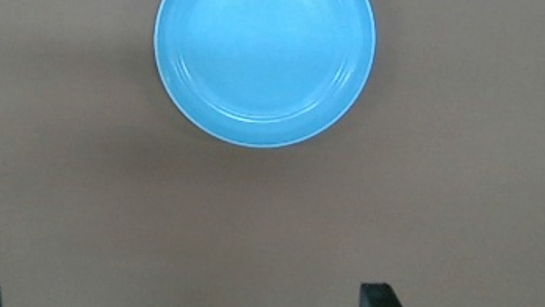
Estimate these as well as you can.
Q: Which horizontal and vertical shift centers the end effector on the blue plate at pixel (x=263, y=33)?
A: right: 4.9 centimeters, up: 5.9 centimeters
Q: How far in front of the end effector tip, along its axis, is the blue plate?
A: approx. 40.3 centimeters
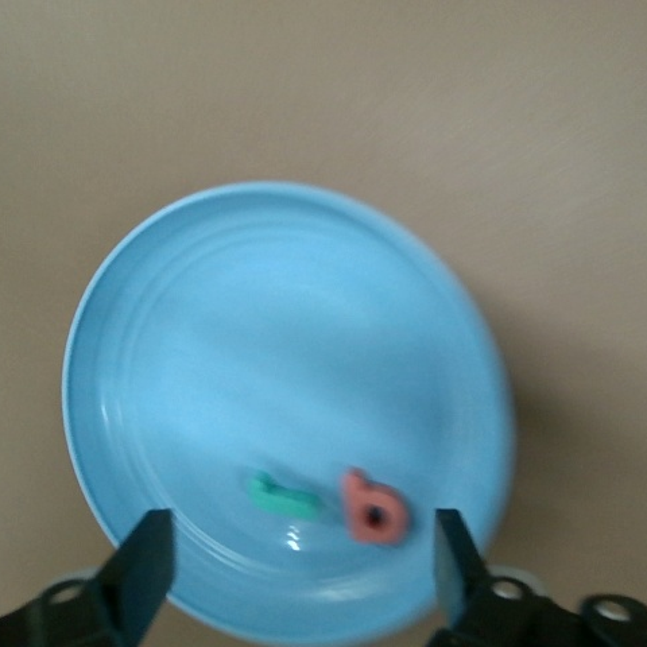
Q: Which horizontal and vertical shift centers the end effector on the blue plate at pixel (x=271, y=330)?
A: left: 1.9 centimeters, up: 5.5 centimeters
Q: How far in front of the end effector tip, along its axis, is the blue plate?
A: approx. 7.2 centimeters
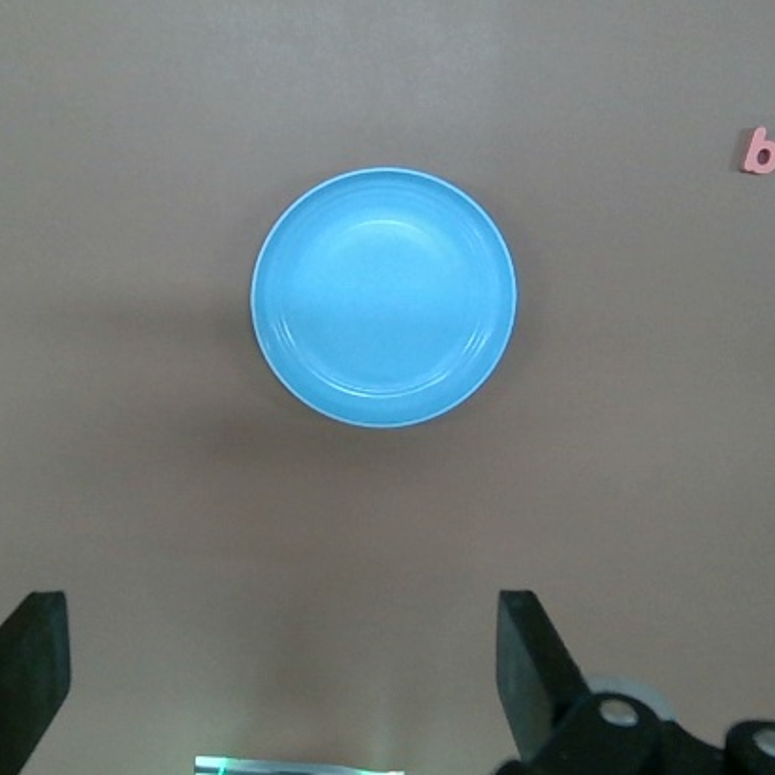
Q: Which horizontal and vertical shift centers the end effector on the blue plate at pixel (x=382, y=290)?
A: right: 4.9 centimeters, up: 5.9 centimeters
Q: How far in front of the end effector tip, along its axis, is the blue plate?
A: approx. 40.3 centimeters
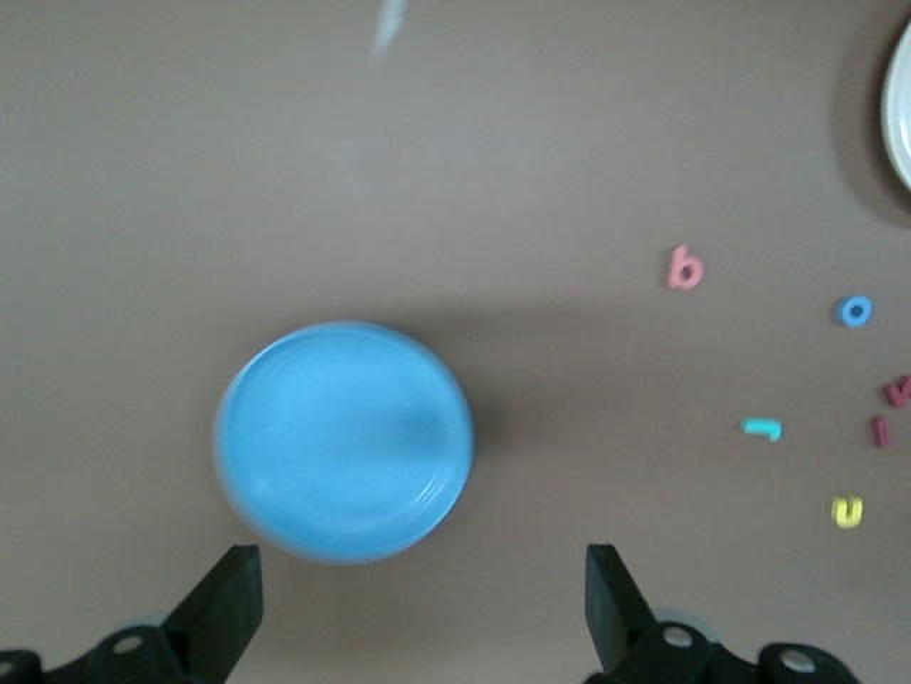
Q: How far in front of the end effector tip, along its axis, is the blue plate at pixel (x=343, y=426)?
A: approx. 28.7 centimeters
